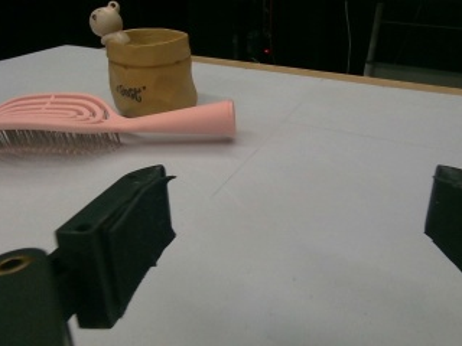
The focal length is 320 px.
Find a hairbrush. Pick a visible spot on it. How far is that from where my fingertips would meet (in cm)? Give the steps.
Where the fingertips would meet: at (297, 191), depth ≈ 11.2 cm
Hairbrush: at (65, 123), depth ≈ 24.7 cm
Ahead = object depth − fingertip depth = 24.7 − 11.2 = 13.5 cm
Right of the fingertips ≈ -17.2 cm
Down from the fingertips ≈ -4.6 cm
Total distance = √(ahead² + right² + down²) = √(13.5² + (-17.2)² + (-4.6)²) = 22.3 cm
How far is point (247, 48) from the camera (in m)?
1.957
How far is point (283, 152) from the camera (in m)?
0.266
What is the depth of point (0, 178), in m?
0.236
